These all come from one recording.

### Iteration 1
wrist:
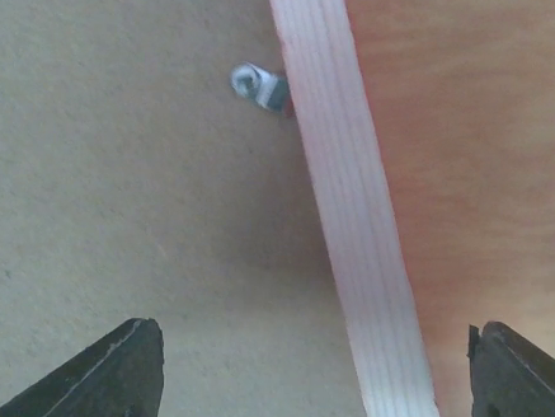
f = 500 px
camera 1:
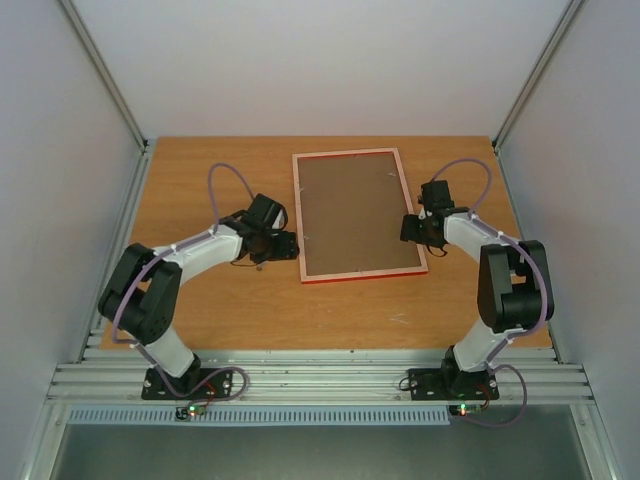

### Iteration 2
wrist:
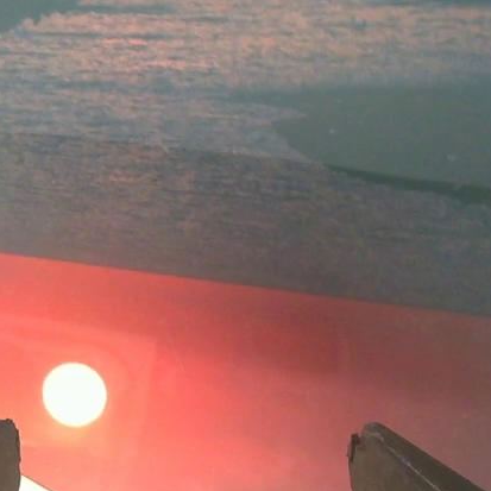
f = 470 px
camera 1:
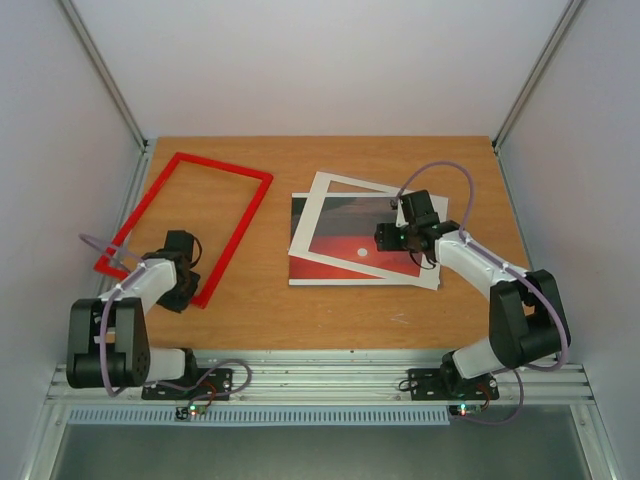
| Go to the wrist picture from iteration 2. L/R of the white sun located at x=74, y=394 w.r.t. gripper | left |
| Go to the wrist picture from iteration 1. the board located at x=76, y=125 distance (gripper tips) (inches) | 3.3 |
